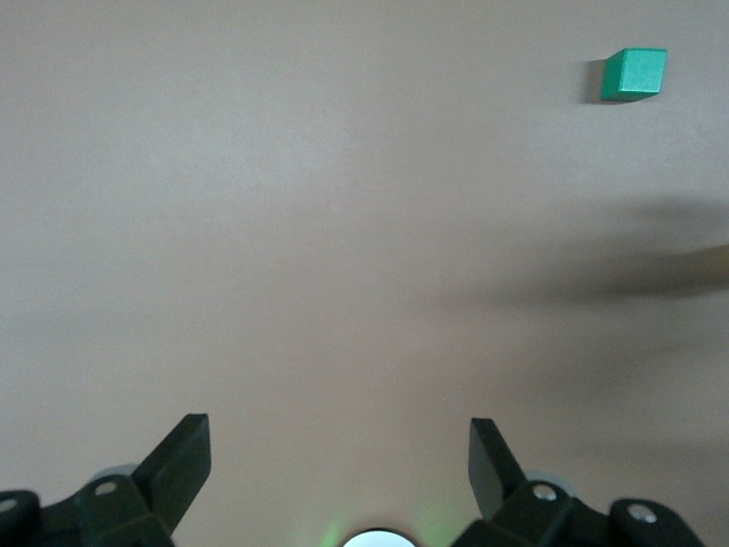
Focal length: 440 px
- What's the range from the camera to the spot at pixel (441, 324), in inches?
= 25.4
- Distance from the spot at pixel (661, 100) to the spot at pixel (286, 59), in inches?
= 19.4
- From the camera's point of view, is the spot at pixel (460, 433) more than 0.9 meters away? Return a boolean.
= False
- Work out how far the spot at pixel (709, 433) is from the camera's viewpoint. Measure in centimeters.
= 65.9
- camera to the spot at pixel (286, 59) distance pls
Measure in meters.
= 0.582
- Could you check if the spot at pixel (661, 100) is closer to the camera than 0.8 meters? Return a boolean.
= True
